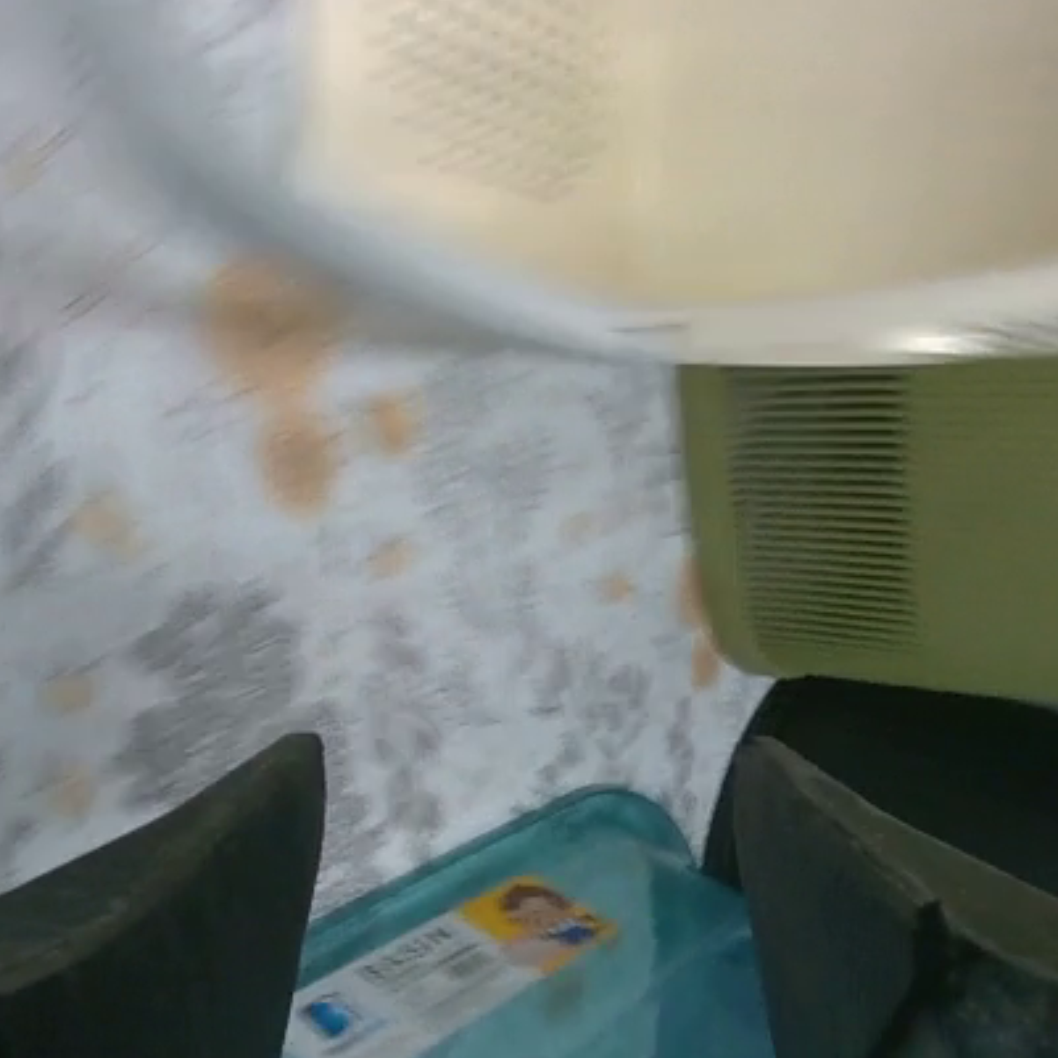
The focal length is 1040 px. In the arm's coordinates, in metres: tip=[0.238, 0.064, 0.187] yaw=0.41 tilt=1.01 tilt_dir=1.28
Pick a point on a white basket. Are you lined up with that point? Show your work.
White basket: at (666, 175)
Where the gripper would land if it went straight down: (47, 622)
Offset right in the picture: about 0.267 m
Offset up in the picture: about 0.160 m
Picture right, in the arm's axes = (cos(yaw), sin(yaw)) = (cos(0.41), sin(0.41)) = (0.917, 0.399)
Picture up, in the arm's axes = (-sin(yaw), cos(yaw)) = (-0.399, 0.917)
Move = offset right * picture right + offset up * picture up = 0.267 * (0.917, 0.399) + 0.160 * (-0.399, 0.917) = (0.181, 0.253) m
New position = tip + move = (0.238, 0.064) + (0.181, 0.253) = (0.419, 0.317) m
Length of the move = sqrt(0.181^2 + 0.253^2) = 0.311 m
Lined up (within 0.02 m)? 0.311 >= 0.02, so no
